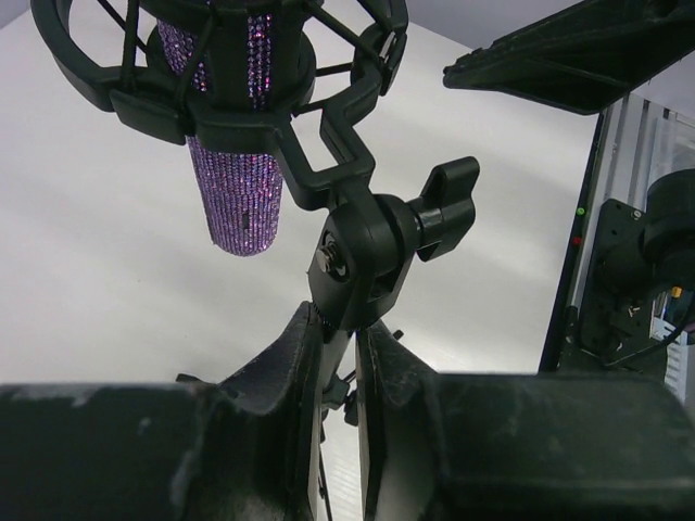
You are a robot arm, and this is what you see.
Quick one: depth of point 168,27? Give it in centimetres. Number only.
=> 10.8
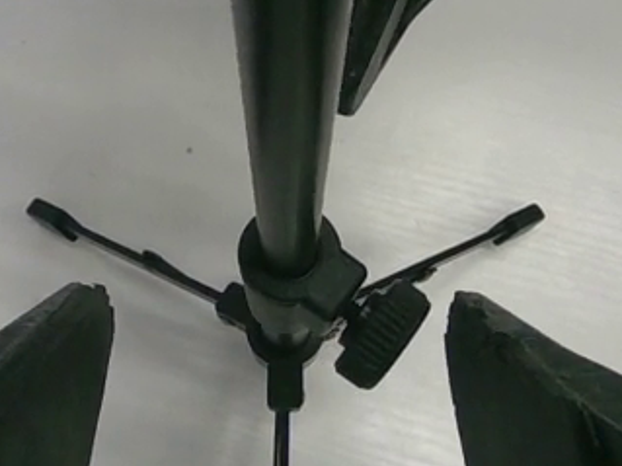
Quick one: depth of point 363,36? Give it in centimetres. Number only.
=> 15.1
